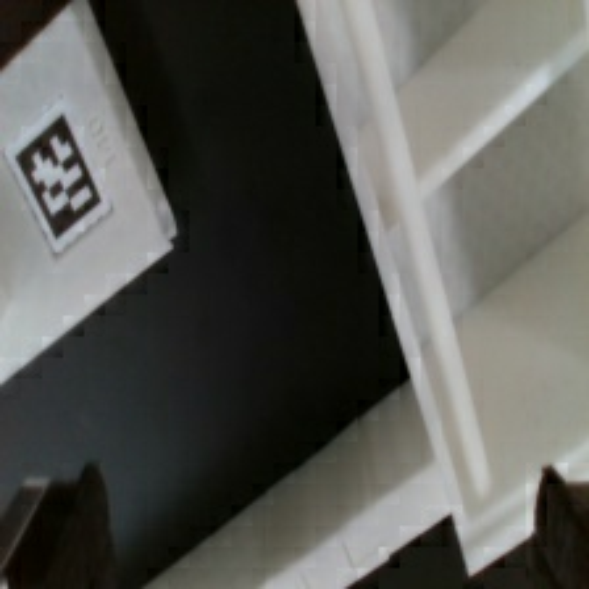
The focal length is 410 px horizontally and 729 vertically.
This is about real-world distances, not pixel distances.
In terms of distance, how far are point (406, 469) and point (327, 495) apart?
3.6 cm

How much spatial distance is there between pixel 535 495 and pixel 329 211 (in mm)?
88

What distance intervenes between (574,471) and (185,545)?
17.4 cm

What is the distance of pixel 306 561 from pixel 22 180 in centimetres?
13.6

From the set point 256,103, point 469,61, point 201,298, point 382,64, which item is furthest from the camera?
point 201,298

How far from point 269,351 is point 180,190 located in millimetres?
54

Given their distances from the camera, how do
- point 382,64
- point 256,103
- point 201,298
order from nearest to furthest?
point 382,64, point 256,103, point 201,298

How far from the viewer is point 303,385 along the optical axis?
18.8cm

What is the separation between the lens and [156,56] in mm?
143

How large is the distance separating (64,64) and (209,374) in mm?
88

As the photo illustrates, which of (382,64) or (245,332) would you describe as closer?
(382,64)

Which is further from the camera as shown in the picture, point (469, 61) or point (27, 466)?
point (27, 466)

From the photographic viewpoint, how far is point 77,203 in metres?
0.145

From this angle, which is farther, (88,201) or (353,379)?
(353,379)

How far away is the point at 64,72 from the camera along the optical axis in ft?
0.433

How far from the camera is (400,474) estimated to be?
6.75 inches

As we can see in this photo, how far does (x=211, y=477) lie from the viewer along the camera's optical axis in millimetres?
203

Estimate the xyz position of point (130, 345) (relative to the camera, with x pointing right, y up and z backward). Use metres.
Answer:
(-0.072, -0.013, -0.177)

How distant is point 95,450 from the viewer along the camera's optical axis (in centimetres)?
19.4

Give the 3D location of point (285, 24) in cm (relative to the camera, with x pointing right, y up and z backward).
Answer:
(-0.5, 5.1, -14.2)

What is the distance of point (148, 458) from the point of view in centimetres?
19.7

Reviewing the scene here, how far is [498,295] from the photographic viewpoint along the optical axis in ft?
0.569

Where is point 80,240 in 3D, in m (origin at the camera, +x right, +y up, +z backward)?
(-0.078, 0.010, -0.150)
